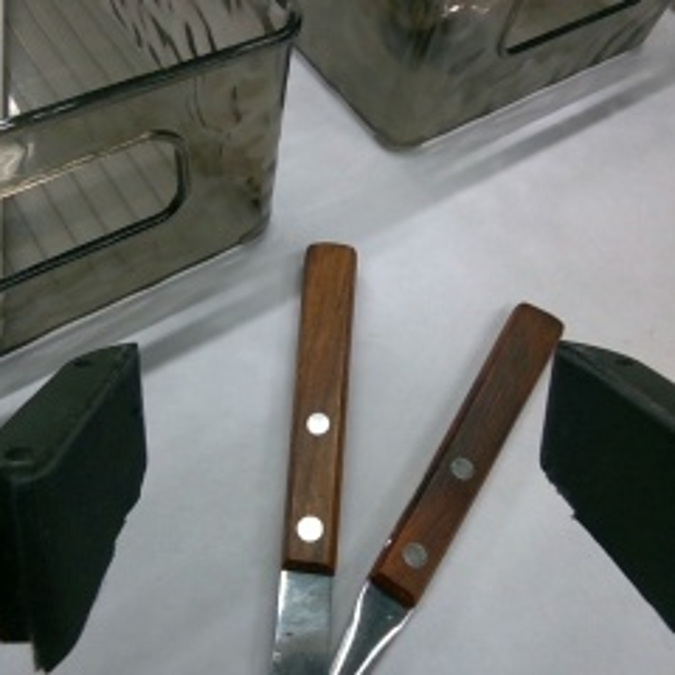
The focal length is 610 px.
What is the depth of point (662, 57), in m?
0.270
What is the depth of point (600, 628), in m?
0.154
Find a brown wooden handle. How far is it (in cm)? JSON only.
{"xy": [437, 510], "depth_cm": 15.6}
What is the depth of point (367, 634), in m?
0.144
